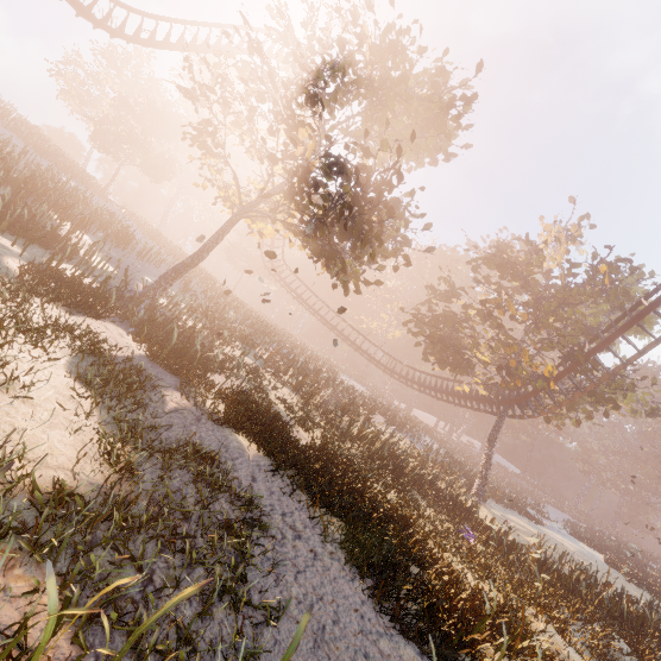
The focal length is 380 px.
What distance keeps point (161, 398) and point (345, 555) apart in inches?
197

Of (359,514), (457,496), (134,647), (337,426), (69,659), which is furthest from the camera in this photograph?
(457,496)

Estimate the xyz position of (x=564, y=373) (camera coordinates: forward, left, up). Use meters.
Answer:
(22.30, -13.30, -2.38)

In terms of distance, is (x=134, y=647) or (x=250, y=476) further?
(x=250, y=476)

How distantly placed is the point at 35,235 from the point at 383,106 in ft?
42.6

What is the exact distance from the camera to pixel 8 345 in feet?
19.1

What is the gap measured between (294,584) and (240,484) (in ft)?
7.25

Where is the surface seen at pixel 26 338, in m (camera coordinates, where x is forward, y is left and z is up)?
(6.78, 5.54, -0.12)

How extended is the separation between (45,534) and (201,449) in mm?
3408

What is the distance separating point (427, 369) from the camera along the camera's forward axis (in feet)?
234

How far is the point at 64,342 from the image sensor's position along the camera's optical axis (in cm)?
781

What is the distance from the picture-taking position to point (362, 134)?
50.2ft

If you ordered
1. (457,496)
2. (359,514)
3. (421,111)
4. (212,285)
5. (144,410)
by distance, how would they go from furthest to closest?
(212,285) > (457,496) > (421,111) > (359,514) > (144,410)

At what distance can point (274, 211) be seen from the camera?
573 inches

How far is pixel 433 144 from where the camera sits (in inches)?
676

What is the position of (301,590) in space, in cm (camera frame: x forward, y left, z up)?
(552, 42, -361)

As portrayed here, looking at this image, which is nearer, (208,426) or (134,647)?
(134,647)

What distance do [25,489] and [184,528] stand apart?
1.75 meters

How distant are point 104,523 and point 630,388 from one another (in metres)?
25.7

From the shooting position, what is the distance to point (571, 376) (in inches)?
879

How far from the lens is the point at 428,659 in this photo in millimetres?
5975

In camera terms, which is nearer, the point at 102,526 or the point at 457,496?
the point at 102,526

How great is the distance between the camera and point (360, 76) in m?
13.7
